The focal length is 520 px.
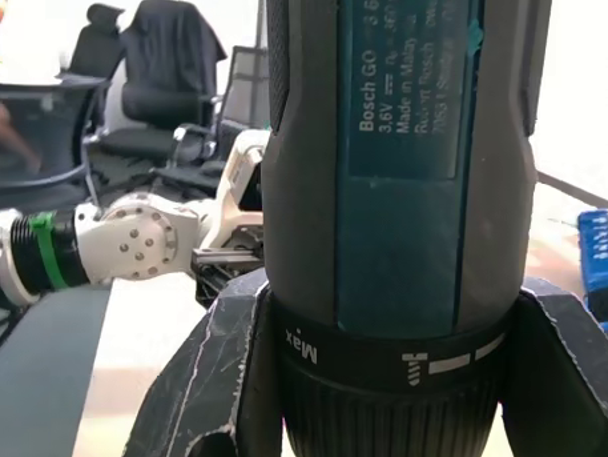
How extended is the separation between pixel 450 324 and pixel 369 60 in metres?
0.035

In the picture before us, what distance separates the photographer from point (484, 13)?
5.7 cm

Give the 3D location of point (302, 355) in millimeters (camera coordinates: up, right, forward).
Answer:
(-18, 0, 75)

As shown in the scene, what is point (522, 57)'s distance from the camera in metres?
0.059

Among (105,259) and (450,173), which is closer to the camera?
(450,173)

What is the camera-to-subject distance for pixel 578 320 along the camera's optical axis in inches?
2.66

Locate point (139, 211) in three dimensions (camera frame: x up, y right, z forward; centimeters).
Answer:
(1.3, -12.2, 39.9)

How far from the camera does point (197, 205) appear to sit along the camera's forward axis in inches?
16.99

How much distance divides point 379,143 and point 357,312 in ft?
0.073

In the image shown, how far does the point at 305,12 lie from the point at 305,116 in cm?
1.2

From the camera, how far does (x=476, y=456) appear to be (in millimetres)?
84

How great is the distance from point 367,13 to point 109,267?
14.81 inches

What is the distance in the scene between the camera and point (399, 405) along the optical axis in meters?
0.072

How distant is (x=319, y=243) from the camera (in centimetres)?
6.7

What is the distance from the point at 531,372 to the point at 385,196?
0.110 feet

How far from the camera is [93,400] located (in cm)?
38.9

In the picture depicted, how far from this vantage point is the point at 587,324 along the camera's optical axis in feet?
0.220

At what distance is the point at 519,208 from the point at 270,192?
1.29 inches

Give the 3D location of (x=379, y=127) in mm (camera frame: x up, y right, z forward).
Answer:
(12, 9, 61)

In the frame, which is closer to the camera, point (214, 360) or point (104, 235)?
point (214, 360)

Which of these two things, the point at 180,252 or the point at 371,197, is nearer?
the point at 371,197
